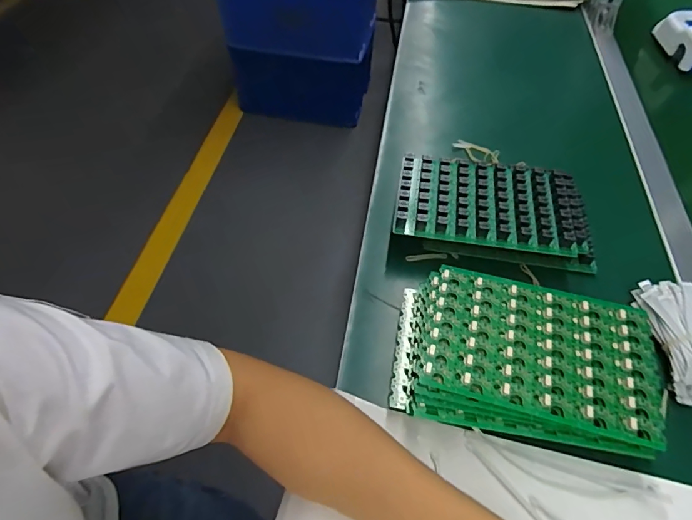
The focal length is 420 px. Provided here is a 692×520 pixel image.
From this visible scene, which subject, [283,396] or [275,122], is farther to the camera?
[275,122]

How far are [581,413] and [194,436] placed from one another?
0.976 feet

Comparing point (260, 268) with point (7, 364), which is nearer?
point (7, 364)

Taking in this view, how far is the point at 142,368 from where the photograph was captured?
289 mm

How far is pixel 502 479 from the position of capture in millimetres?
346

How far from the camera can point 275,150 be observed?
1861 millimetres

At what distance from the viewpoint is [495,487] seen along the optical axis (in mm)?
343

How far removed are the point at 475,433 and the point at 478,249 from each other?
19.9 centimetres

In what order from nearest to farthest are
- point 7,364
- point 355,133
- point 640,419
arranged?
point 7,364
point 640,419
point 355,133

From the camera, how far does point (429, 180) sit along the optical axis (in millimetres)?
470

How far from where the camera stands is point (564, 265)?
465 millimetres

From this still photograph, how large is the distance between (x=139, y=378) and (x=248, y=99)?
1.665m

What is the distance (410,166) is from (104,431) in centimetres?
38.5

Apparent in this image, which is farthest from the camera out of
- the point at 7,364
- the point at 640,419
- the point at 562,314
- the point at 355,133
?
the point at 355,133

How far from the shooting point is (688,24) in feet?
2.258

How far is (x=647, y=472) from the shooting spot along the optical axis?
0.349 metres

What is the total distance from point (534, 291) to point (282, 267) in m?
1.591

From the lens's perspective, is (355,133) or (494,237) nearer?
(494,237)

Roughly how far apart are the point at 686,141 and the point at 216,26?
1.609 m

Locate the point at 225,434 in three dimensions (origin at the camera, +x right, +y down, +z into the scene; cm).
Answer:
(-10.0, 14.5, 34.7)

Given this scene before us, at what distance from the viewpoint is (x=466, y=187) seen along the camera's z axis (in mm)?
465

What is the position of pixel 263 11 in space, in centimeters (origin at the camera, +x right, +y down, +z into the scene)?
(-29.9, -89.5, 150.6)

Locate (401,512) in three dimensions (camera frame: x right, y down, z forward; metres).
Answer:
(0.039, 0.176, 0.292)
